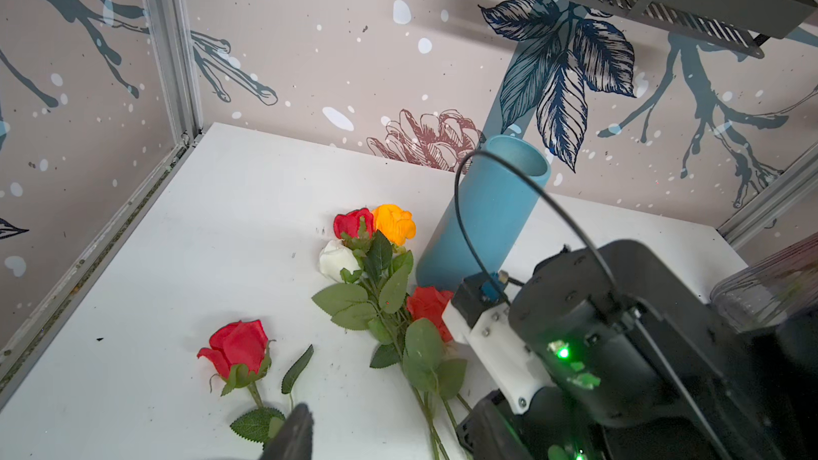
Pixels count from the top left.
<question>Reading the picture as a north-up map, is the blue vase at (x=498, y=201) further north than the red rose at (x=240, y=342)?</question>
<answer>yes</answer>
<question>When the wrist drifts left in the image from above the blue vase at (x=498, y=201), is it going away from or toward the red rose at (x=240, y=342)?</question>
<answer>toward</answer>
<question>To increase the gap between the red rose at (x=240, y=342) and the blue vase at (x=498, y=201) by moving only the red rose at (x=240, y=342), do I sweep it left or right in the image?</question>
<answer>left</answer>
